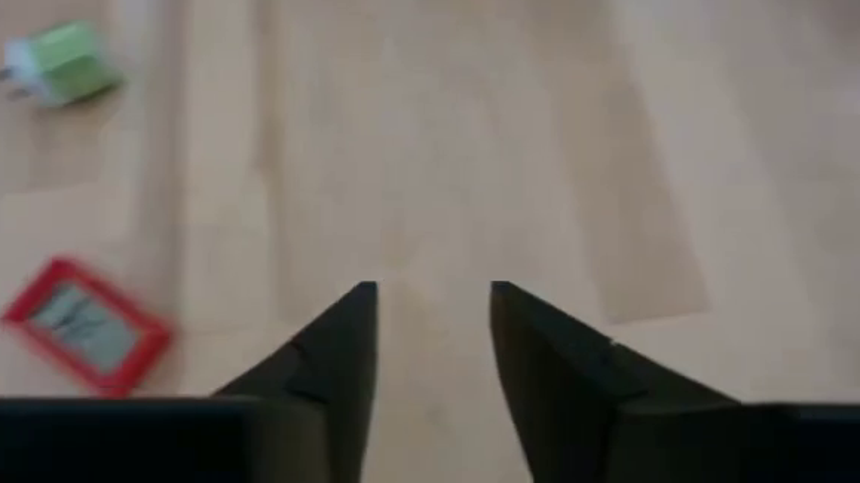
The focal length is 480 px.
After a vertical cut through the gripper's center, which piece, right or left, should I keep to get rid of the green plug?
Answer: right
In the camera image, does the red rectangle fail to be on the gripper's left?
Answer: no
Would a gripper nudging the red rectangle straight to the image's vertical midline push it right or left?
Answer: right
If the arm jogs its gripper a bit to the left in the camera image, does that move it toward or away from the green plug?
Answer: toward
